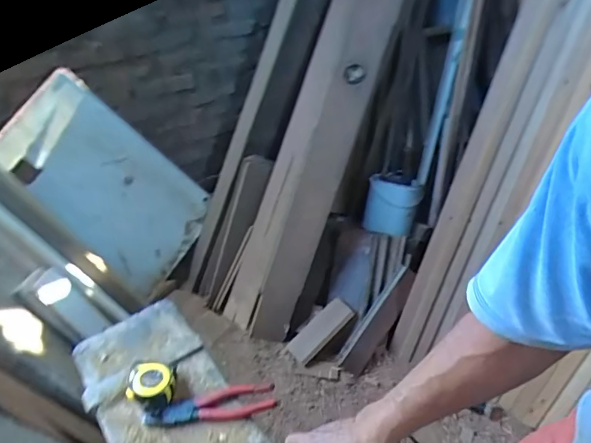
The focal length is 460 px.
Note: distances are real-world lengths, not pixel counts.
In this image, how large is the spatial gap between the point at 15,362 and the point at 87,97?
630 millimetres

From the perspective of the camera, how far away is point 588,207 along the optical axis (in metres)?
0.269

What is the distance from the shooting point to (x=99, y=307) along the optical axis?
3.815 ft

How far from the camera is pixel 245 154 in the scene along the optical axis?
4.608 feet

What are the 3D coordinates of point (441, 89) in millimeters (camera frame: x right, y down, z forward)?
(504, -457, 1587)

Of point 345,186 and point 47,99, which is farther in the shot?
point 345,186

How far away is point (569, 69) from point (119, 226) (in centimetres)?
124.4

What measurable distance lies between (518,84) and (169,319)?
0.986 m

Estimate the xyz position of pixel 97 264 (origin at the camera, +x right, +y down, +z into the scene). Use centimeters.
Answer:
(-53.3, 11.6, 122.6)

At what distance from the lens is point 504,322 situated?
1.251 ft

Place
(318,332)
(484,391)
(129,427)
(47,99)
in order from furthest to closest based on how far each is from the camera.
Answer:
(318,332) > (47,99) > (129,427) > (484,391)

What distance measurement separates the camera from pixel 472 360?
44.4 centimetres

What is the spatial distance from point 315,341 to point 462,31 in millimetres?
1087

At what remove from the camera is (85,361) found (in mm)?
743

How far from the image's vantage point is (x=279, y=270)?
1611 mm

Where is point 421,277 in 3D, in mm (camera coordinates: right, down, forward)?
(362, 159, 1318)

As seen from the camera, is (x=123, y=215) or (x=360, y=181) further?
(x=360, y=181)

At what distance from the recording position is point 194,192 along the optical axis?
147.4 cm

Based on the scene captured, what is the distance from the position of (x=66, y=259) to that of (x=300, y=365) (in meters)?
0.713

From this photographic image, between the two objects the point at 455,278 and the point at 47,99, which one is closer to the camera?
the point at 47,99

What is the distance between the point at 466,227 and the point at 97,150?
1.019m

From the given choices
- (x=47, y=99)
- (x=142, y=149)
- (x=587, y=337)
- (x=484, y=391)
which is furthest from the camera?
(x=142, y=149)

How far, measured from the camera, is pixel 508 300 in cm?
36.8
